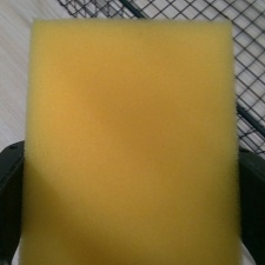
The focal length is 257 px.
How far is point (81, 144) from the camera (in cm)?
7.8
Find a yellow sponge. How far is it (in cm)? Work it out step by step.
Location: (132, 142)
Opposite edges: (25, 148), (237, 148)
Size in pixels = 237 - 25 = 212 px
Real size ≈ 6.5 cm
Depth = focal length · real size / size in pixels = 257 · 6.5 / 212 = 7.9 cm
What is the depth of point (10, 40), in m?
0.232
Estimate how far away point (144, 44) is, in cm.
8.0
